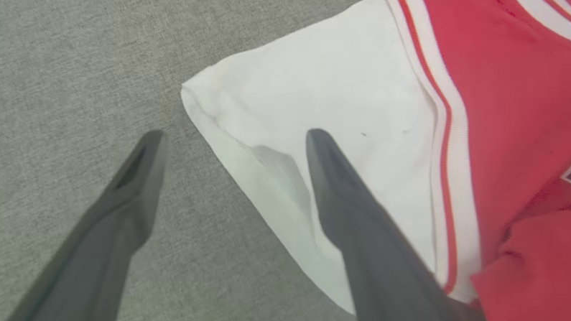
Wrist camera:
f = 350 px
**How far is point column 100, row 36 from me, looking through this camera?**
16.9 centimetres

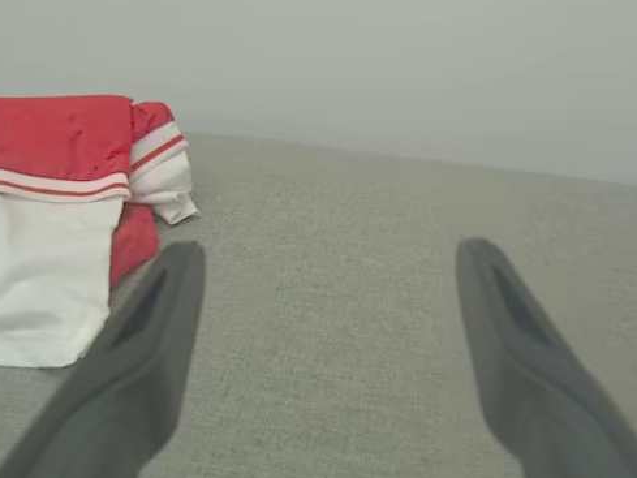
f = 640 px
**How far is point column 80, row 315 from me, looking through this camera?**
28.7 centimetres

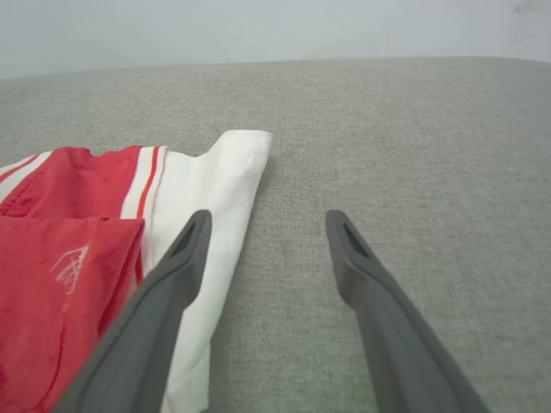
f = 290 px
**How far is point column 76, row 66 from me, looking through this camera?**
51.3 centimetres

